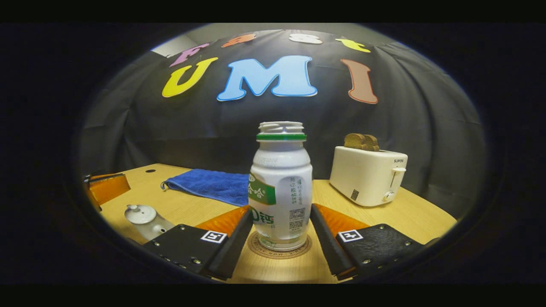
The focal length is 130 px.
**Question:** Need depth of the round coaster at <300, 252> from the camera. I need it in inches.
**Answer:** Maybe 4.9 in.

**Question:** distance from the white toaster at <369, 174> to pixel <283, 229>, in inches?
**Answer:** Estimated: 8.8 in.

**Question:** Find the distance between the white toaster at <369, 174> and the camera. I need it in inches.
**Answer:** Around 8.4 in.

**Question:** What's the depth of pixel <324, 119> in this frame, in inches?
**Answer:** Around 15.0 in.

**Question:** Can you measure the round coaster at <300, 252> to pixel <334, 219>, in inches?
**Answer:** Close to 3.1 in.

